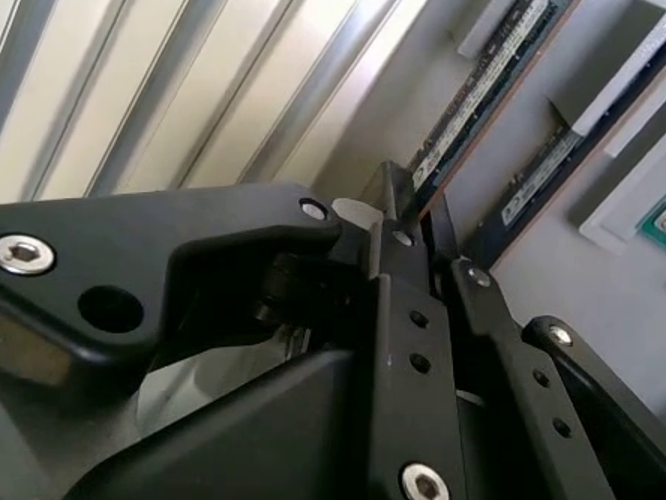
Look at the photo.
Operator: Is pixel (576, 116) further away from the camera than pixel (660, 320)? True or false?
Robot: False
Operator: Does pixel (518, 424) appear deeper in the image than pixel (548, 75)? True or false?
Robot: False
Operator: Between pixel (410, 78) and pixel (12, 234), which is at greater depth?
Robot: Pixel (410, 78)
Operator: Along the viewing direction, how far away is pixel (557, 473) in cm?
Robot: Approx. 7.1 centimetres
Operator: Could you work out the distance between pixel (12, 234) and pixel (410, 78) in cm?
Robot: Approx. 12.3 centimetres
